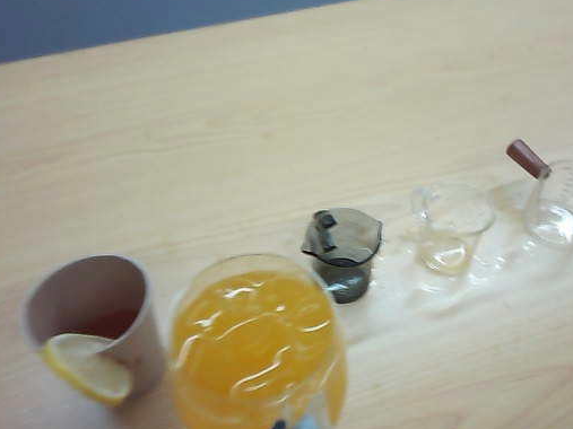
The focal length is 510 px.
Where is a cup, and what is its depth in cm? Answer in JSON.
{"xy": [96, 295], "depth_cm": 35.9}
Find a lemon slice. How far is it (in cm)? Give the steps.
Pixel: (103, 379)
Edge pixels: (53, 337), (130, 388)
Size in pixels = sqrt((130 - 53)^2 + (388 - 337)^2) = 92 px
Physical size ≈ 5.3 cm
Depth = focal length * physical size / size in pixels = 510 * 5.3 / 92 = 29.4 cm
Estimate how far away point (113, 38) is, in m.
0.653
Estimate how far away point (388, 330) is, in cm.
41.8
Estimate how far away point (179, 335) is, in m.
0.198
